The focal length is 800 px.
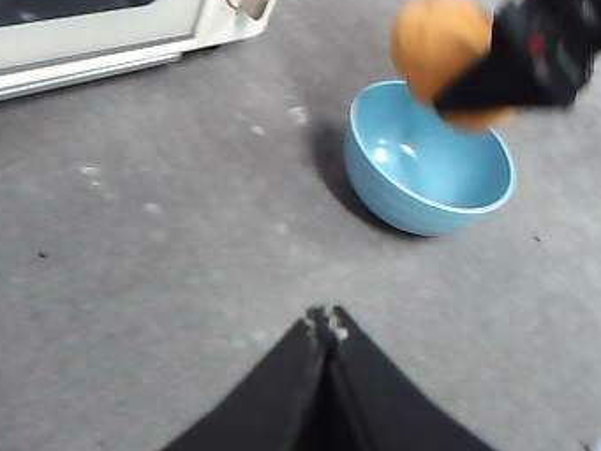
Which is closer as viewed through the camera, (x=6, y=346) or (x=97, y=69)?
(x=6, y=346)

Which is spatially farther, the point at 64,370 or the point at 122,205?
the point at 122,205

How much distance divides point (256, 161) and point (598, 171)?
0.316 meters

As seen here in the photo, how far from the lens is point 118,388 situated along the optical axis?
1.330 ft

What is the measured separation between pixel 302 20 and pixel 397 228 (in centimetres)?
23.8

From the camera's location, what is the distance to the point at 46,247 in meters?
0.443

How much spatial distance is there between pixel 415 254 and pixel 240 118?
15.5 centimetres

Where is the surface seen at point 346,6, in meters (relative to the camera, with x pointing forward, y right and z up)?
(0.710, 0.041, 0.198)

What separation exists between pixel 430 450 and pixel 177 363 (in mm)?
351

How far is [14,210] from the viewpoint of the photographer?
0.452 m

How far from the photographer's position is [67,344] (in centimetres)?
41.1

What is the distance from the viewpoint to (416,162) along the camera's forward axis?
0.580m

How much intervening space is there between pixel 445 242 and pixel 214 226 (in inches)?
6.55

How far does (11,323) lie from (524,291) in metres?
0.330

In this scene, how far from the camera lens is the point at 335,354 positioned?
4.36 inches

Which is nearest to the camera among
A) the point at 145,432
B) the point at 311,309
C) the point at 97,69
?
the point at 145,432

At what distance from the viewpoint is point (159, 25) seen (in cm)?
51.5

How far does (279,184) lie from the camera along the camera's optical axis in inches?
21.08

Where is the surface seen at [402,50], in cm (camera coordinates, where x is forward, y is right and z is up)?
(50.1, 6.5, 11.2)

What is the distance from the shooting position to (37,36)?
1.510 ft

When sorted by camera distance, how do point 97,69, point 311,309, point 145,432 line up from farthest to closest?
point 97,69 > point 311,309 > point 145,432

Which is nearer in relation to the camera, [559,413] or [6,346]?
[6,346]

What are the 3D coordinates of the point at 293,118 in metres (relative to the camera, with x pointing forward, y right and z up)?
(0.585, -0.005, 0.079)
